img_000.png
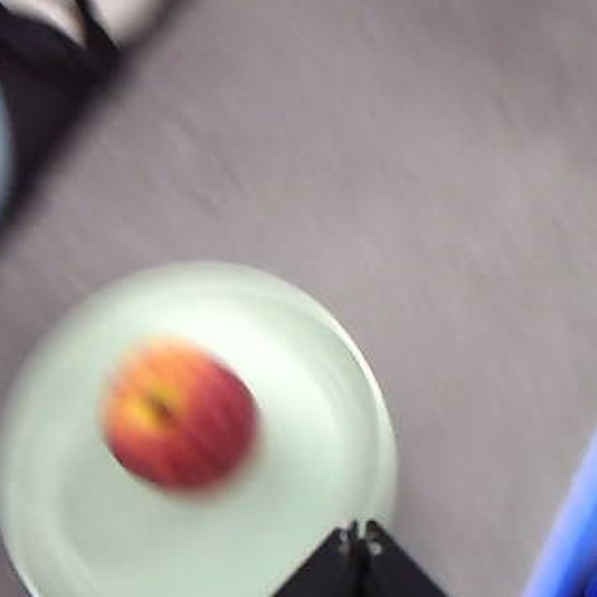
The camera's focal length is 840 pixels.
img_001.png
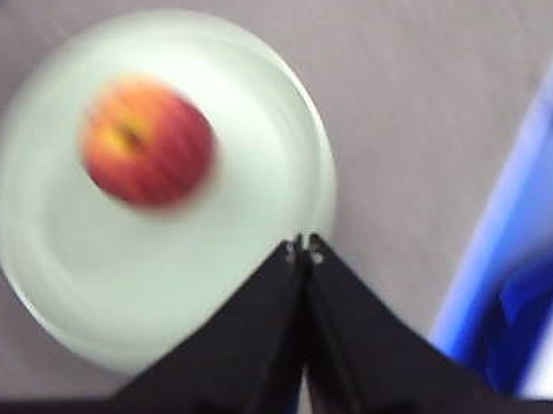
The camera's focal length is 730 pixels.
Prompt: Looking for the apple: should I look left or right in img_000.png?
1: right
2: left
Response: 2

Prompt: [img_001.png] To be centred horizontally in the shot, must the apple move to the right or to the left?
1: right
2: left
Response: 1

